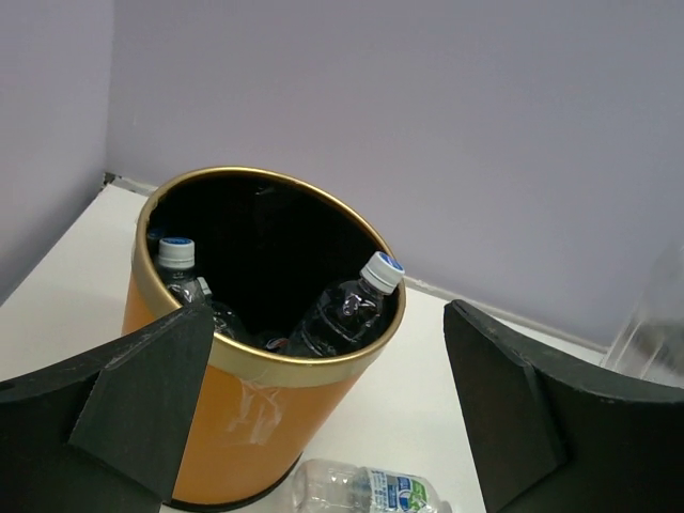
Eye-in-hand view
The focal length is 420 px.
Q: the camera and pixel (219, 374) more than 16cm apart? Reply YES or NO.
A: YES
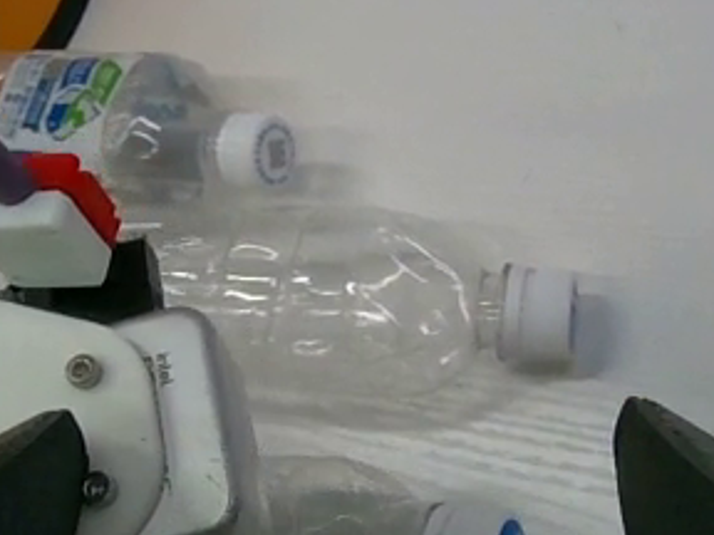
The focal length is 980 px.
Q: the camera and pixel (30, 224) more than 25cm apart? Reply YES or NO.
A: NO
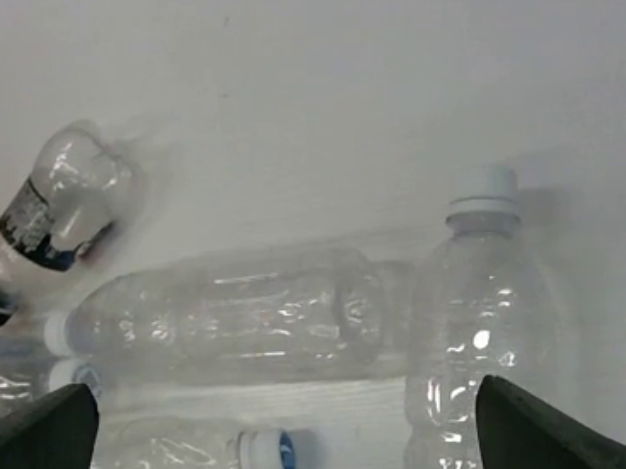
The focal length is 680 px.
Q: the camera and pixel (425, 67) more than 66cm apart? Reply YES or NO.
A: NO
